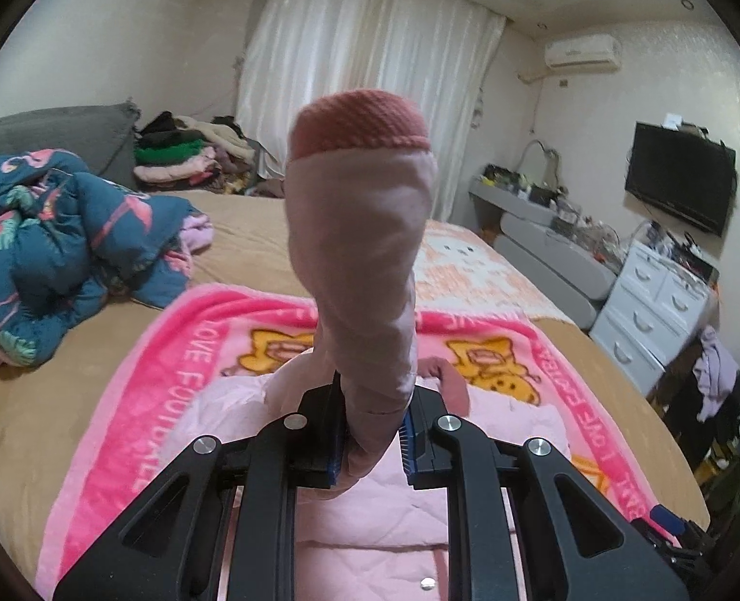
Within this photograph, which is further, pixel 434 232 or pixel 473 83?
pixel 473 83

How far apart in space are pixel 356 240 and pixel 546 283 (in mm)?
1986

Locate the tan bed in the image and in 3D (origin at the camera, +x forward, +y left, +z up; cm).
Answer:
[256,229], at (106.7, 43.9, 27.2)

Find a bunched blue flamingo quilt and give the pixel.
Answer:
[68,239]

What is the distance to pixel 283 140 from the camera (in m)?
2.22

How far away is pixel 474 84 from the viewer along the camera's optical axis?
2.08 metres

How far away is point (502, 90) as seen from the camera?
217.1 cm

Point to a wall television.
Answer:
(679, 176)

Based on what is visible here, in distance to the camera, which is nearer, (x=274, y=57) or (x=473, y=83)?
(x=274, y=57)

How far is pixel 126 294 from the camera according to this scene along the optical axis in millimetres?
563

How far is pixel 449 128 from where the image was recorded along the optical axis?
90.95 inches

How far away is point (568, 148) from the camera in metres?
1.81

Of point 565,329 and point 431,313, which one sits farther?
point 565,329

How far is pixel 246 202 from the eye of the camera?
4.499ft

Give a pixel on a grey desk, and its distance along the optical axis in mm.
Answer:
(539,215), 1926 mm

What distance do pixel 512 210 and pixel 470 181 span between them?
75.7 centimetres

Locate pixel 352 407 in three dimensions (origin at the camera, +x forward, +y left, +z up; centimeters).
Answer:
(8.1, 0.5, -3.0)

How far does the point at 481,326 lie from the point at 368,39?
255.8 cm

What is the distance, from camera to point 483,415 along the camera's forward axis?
0.42 metres

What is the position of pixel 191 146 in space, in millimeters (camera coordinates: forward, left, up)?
(1472, 1155, 987)

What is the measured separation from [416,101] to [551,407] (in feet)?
8.54
